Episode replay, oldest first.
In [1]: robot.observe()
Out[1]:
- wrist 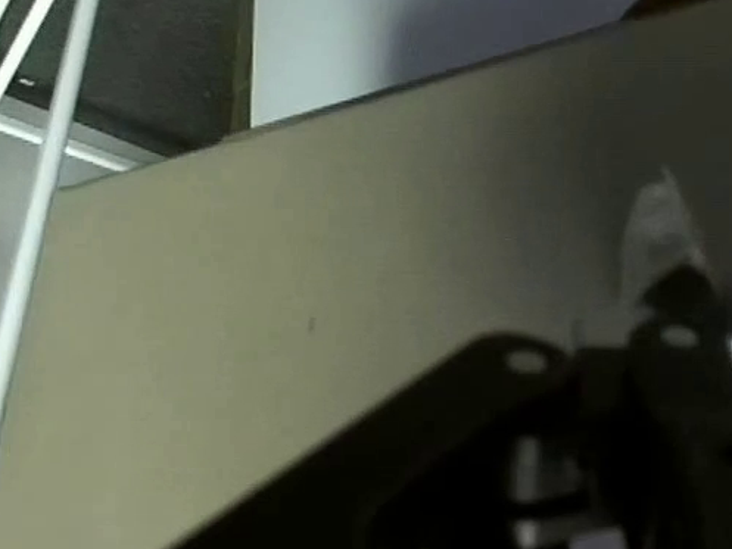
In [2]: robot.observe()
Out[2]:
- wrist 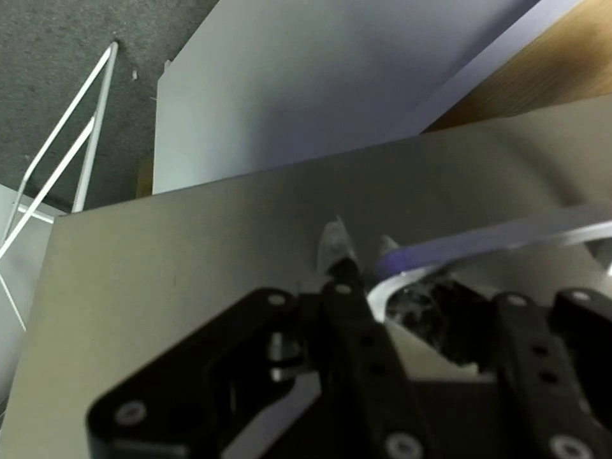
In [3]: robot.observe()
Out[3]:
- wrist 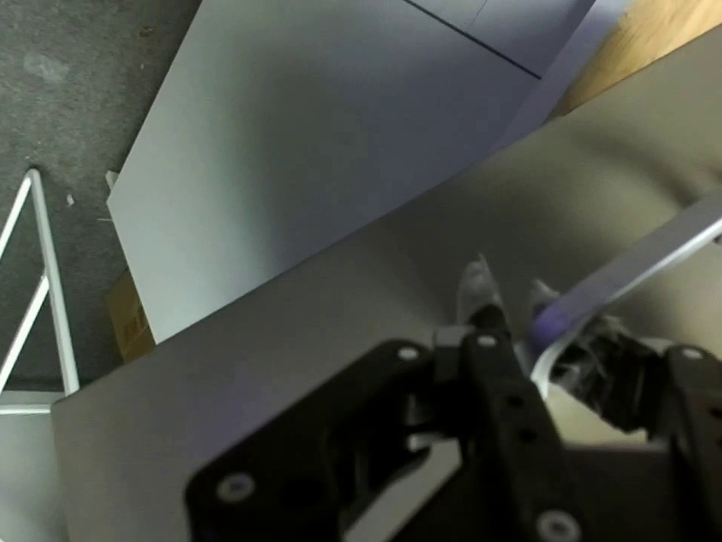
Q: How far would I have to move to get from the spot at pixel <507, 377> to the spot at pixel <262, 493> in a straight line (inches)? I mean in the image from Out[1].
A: A string stretched from the spot at pixel <507, 377> to the spot at pixel <262, 493> would measure 1 in.
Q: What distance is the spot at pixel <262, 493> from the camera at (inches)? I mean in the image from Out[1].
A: The range from the camera to the spot at pixel <262, 493> is 4 in.
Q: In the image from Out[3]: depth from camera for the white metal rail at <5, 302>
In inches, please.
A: From the lens, the white metal rail at <5, 302> is about 51 in away.
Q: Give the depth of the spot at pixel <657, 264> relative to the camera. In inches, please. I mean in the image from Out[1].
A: From where the picture was taken, the spot at pixel <657, 264> is about 6 in away.
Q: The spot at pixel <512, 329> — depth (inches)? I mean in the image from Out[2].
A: The estimated depth of the spot at pixel <512, 329> from the camera is 4 in.
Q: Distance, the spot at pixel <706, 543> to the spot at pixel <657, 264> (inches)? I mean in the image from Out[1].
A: Straight-line distance, the spot at pixel <706, 543> to the spot at pixel <657, 264>: 3 in.
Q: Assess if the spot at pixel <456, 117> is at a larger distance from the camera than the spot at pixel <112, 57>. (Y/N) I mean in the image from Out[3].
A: N
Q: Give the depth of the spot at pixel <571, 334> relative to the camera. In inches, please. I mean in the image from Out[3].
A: Judging by eye, the spot at pixel <571, 334> is 5 in from the camera.
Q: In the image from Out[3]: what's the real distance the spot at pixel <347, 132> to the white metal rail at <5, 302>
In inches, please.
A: The estimated distance from the white metal rail at <5, 302> to the spot at pixel <347, 132> is 42 in.
